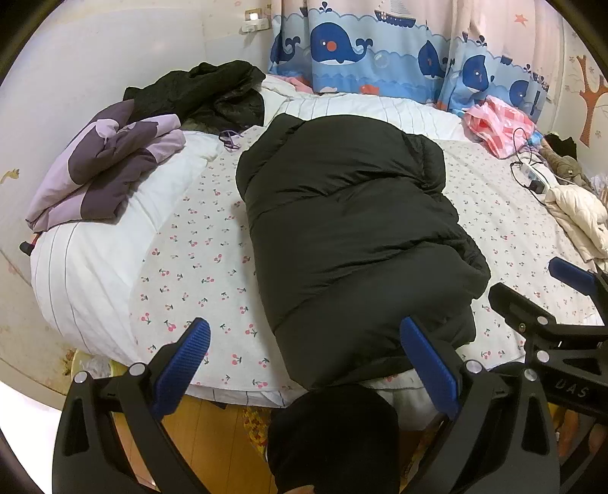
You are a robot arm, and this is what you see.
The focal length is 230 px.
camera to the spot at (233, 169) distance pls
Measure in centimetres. The spot at (233, 169) sits about 54.4 centimetres away.
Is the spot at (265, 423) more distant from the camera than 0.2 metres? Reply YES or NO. YES
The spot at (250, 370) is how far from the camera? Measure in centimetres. 24.0 centimetres.
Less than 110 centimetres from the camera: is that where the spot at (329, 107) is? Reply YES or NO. YES
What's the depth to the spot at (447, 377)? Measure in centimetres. Somewhere near 6.2 centimetres.
